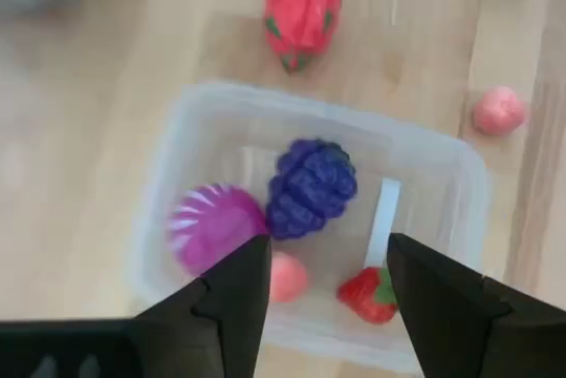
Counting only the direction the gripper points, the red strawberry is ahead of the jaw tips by 2.4 inches.
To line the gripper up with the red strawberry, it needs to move 1.1 inches to the right.
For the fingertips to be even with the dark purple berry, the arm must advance 2.9 inches.
